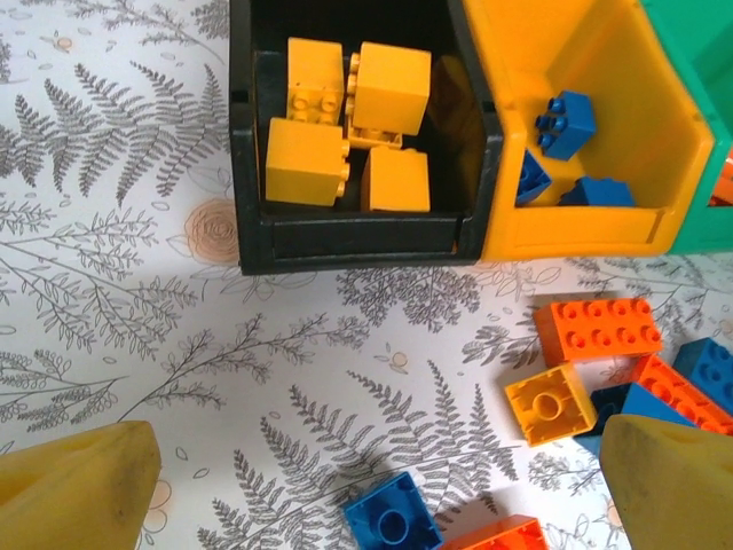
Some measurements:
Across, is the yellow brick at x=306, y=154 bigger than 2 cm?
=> Yes
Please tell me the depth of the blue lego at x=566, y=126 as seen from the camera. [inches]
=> 11 in
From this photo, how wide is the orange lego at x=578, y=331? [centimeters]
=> 3 cm
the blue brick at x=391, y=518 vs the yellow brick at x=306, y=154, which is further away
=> The yellow brick
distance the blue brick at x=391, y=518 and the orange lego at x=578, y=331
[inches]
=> 5 in
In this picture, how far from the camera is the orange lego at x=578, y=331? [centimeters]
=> 24 cm
